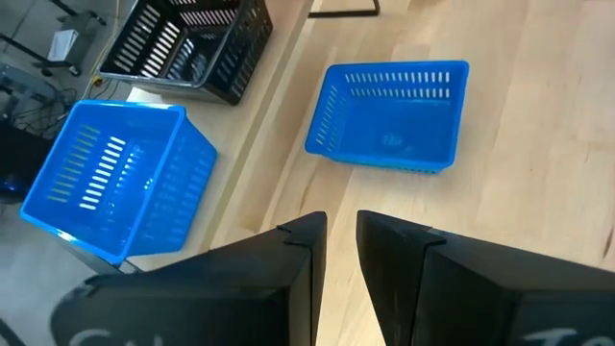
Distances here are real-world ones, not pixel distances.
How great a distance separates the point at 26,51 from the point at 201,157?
283.4cm

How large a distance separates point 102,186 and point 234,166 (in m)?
0.147

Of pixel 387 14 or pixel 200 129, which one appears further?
pixel 387 14

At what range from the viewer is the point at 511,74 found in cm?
33.1

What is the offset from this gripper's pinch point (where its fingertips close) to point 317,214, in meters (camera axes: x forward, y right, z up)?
(-0.007, -0.008, 0.006)

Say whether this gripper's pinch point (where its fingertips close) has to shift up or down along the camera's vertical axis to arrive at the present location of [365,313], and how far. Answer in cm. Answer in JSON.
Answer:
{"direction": "down", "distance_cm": 12.0}

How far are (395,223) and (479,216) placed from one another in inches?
10.17

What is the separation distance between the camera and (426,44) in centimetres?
38.7

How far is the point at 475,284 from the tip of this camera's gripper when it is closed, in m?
0.064

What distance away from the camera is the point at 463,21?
14.80 inches

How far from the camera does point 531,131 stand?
0.305 m

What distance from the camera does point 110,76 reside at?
28.3 centimetres

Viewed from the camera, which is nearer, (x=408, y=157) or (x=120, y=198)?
(x=120, y=198)

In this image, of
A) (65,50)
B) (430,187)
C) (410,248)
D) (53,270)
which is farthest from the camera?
(65,50)

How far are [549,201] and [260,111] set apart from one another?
27.3cm

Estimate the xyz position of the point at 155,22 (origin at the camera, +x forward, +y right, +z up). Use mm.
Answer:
(330, -166, 165)

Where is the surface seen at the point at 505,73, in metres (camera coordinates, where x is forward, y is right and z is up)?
(0.334, 0.212, 0.111)

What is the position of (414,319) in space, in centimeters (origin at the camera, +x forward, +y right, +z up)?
(6.3, 2.1, -2.9)

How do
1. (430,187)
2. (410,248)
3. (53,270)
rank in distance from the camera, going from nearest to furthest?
(410,248) < (430,187) < (53,270)

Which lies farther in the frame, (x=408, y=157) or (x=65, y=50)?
(x=65, y=50)

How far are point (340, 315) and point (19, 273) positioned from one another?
2.151m

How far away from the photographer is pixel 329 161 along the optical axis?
390 mm

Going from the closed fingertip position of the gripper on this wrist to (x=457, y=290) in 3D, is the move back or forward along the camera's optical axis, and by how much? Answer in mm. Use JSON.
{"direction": "back", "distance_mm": 58}

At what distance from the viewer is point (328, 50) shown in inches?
17.84

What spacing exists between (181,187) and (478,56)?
34.6cm

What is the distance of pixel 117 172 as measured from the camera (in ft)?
1.019

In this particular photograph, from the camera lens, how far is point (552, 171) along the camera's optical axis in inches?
11.27
